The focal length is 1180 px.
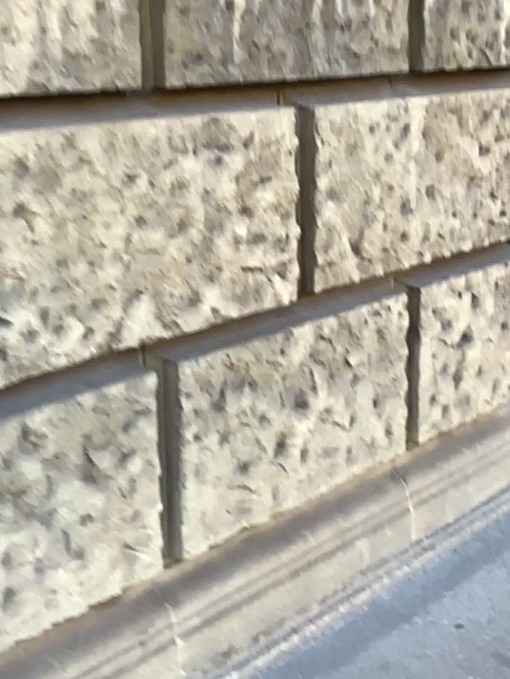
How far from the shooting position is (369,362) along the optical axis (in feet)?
9.91

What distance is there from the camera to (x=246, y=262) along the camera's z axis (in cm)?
262

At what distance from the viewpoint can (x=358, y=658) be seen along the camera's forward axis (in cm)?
278

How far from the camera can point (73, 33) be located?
2.14 meters

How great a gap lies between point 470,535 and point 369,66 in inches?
54.4

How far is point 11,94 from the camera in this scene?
2.08m

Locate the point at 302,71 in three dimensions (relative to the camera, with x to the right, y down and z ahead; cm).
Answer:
(11, -61, 264)

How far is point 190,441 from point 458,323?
3.39 ft

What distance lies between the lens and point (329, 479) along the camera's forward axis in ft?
9.86

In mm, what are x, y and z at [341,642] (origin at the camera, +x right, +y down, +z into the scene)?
(208, 719, 2852)

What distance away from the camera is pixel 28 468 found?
2255mm

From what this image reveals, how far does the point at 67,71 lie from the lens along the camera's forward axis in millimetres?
2149

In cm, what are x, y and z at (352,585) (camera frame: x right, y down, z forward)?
(25, 63, 306)

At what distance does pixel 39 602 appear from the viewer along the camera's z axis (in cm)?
235
